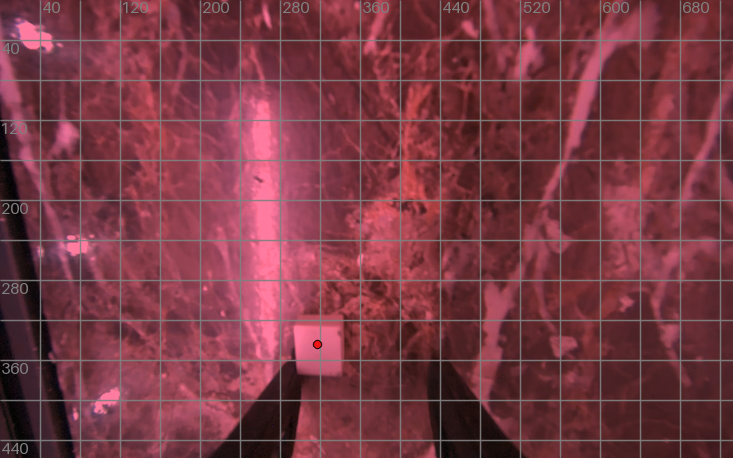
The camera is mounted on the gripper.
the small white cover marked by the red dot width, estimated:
0.02 m
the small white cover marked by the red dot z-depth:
0.09 m
